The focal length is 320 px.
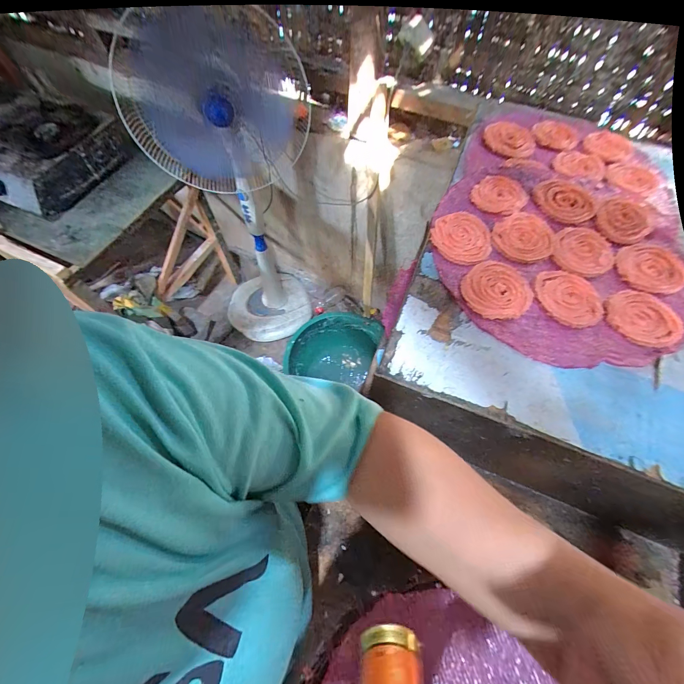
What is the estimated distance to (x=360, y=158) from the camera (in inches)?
36.16

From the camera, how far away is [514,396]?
13.65 inches

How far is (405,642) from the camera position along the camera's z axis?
18.4 centimetres

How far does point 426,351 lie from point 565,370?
160 mm

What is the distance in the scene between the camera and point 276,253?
152.2 cm

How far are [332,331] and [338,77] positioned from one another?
86.9 centimetres

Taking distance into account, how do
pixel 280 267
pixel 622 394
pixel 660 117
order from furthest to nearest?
1. pixel 280 267
2. pixel 660 117
3. pixel 622 394

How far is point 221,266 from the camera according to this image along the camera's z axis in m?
1.59

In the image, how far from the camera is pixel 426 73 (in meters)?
0.78

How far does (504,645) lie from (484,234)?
1.476 feet

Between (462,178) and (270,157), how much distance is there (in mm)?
699

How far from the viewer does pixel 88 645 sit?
135 millimetres

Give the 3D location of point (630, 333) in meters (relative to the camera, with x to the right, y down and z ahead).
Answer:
(0.345, -0.010, 0.378)

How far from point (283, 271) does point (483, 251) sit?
1.32 meters

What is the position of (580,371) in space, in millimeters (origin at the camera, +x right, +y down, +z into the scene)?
(273, 34, 361)

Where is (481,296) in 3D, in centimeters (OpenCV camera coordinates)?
(17.3, -5.6, 39.0)

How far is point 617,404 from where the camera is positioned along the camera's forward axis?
34.4 centimetres

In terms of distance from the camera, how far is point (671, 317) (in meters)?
0.38

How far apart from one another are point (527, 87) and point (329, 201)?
61.3 centimetres

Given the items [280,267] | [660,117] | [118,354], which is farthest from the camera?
[280,267]

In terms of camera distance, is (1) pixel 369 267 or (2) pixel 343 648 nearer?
(2) pixel 343 648

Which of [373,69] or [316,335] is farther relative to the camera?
[316,335]

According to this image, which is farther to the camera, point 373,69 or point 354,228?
point 354,228
